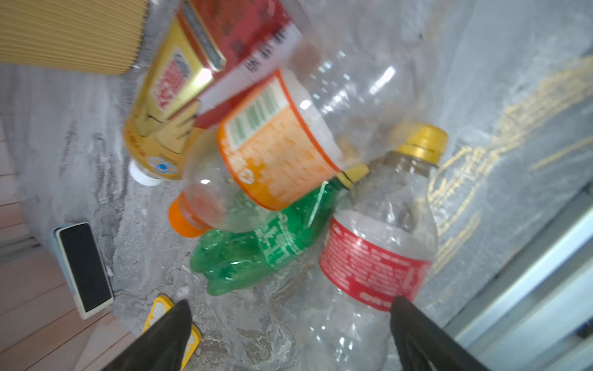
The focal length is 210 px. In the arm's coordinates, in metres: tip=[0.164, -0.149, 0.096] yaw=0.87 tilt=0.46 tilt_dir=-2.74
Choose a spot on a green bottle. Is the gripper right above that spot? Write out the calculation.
Green bottle: pixel (235, 259)
Spot straight below the gripper: (316, 258)
Error right in the image ≈ -0.065 m
Error up in the image ≈ -0.017 m
Image right, in the arm's axes = (cos(yaw), sin(yaw)) = (cos(0.87), sin(0.87)) = (0.645, 0.764)
Image up, in the arm's axes = (-sin(yaw), cos(yaw)) = (-0.764, 0.645)
Move = error right × image right + error up × image up = -0.065 × (0.645, 0.764) + (-0.017) × (-0.764, 0.645) = (-0.029, -0.061) m
Target = tip + move = (0.164, -0.149) + (-0.029, -0.061) = (0.135, -0.210) m
Distance to move = √((-0.029)² + (-0.061)²) = 0.068 m
Lined up (within 0.02 m)? 0.068 ≥ 0.02, so no
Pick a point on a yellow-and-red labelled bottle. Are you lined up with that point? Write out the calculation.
Yellow-and-red labelled bottle: pixel (227, 43)
Spot straight below the gripper: (316, 258)
Error right in the image ≈ -0.039 m
Error up in the image ≈ 0.112 m
Image right, in the arm's axes = (cos(yaw), sin(yaw)) = (cos(0.87), sin(0.87)) = (0.645, 0.764)
Image up, in the arm's axes = (-sin(yaw), cos(yaw)) = (-0.764, 0.645)
Move = error right × image right + error up × image up = -0.039 × (0.645, 0.764) + 0.112 × (-0.764, 0.645) = (-0.111, 0.042) m
Target = tip + move = (0.164, -0.149) + (-0.111, 0.042) = (0.053, -0.107) m
Distance to move = √((-0.111)² + 0.042²) = 0.119 m
Lined up (within 0.02 m)? 0.119 ≥ 0.02, so no
